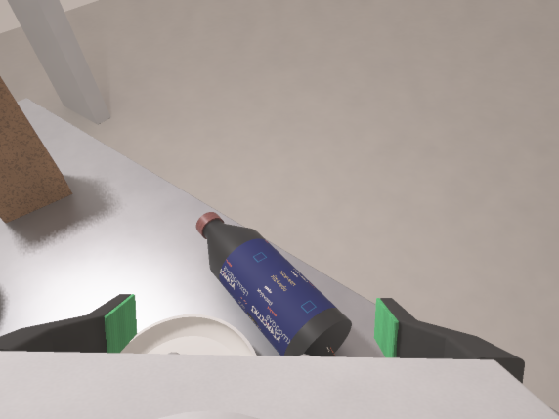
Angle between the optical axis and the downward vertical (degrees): 46 deg
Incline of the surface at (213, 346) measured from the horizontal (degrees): 1 deg
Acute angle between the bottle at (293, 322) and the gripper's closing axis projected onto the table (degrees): 51 deg
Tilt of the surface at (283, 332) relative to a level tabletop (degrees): 48 deg
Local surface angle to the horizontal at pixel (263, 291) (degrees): 28 deg
